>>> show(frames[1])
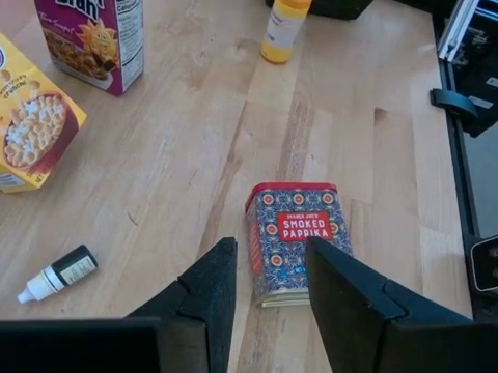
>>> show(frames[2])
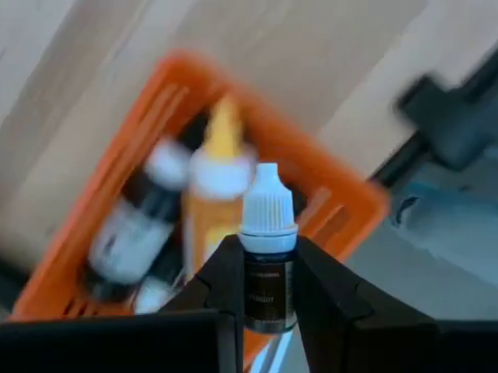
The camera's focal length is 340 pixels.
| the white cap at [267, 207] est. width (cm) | 1.4 |
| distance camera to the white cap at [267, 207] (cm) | 9.2 |
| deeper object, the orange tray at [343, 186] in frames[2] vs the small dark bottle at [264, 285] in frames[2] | orange tray |
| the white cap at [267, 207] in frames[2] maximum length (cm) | 2.5 |
